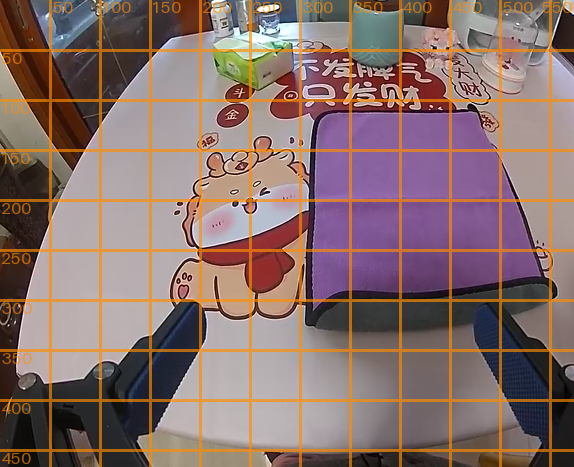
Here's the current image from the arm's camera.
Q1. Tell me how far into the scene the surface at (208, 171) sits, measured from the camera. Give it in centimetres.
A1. 45.6 cm

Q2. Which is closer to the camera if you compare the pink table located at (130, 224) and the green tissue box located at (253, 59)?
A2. The pink table

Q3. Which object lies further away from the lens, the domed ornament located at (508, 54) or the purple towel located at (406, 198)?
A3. The domed ornament

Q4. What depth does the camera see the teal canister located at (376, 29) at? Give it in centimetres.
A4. 48.6 cm

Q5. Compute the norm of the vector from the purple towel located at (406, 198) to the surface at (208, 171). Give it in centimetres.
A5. 28.2 cm

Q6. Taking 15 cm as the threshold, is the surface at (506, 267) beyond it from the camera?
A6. Yes

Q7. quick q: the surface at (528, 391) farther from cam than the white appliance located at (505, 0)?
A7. No

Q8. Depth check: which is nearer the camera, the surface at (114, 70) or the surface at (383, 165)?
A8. The surface at (383, 165)

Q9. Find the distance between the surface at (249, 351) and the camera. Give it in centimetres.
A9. 32.0 cm

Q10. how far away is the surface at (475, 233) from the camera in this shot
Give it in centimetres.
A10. 34.8 cm

